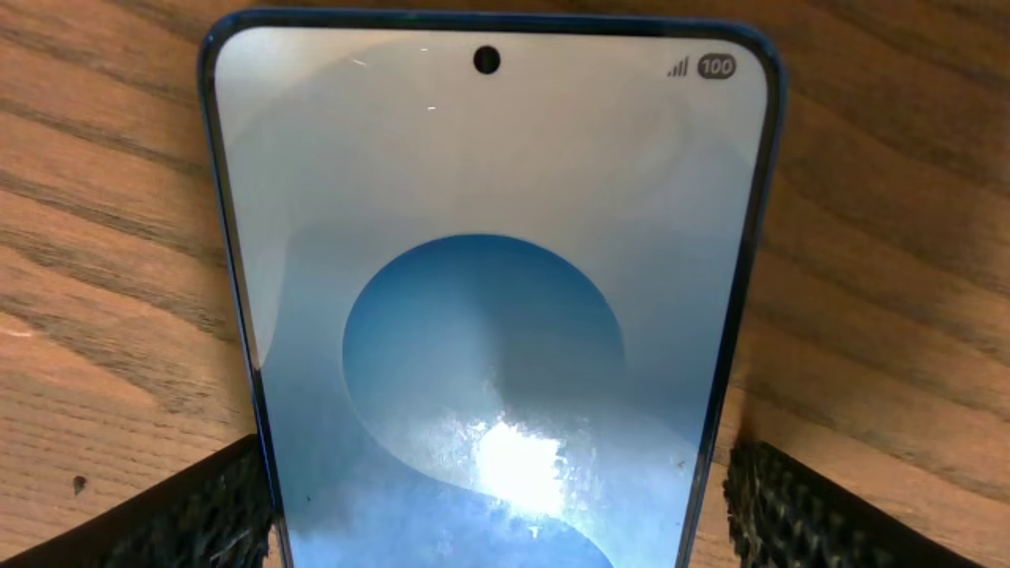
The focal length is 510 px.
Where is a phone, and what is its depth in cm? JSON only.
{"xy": [493, 171], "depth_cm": 6.7}
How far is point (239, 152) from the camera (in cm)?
6.8
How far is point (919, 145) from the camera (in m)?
0.075
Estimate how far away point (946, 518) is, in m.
0.099
